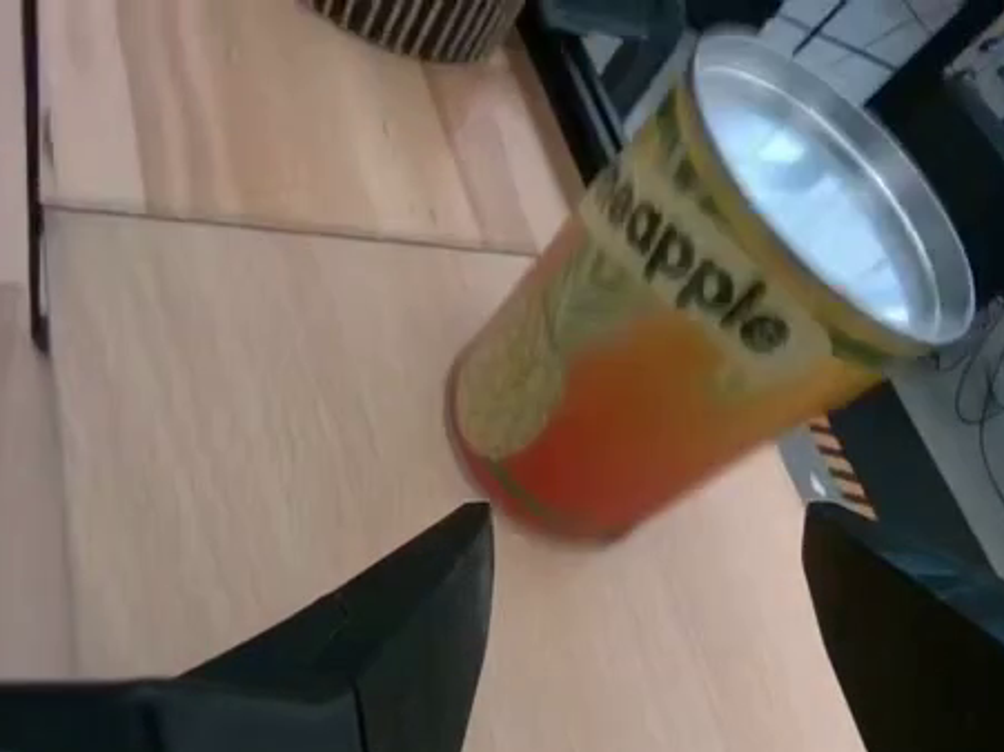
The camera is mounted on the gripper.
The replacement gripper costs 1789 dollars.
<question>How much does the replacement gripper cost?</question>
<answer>1789 dollars</answer>
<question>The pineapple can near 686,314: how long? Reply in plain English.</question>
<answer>End to end, the pineapple can near 686,314 spans about 0.114 metres.</answer>
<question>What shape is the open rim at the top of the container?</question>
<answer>Round</answer>
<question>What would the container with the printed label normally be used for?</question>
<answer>Holding food or drink</answer>
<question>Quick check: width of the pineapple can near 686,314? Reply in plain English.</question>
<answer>The breadth of the pineapple can near 686,314 is about 0.062 metres.</answer>
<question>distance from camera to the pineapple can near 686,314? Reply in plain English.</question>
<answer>From the viewpoint of this photo, the pineapple can near 686,314 is 0.122 metres away.</answer>
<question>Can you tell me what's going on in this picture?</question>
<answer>An open, colourful can stands on a pale wooden surface, with two dark gripper fingers pointing toward it.</answer>
